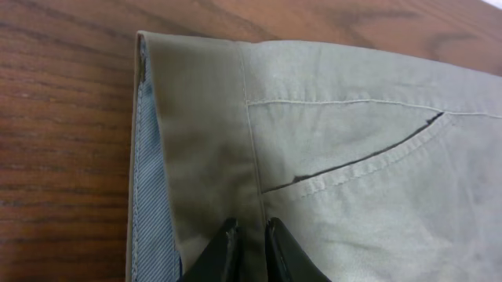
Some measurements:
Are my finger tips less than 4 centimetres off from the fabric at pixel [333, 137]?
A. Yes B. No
B. No
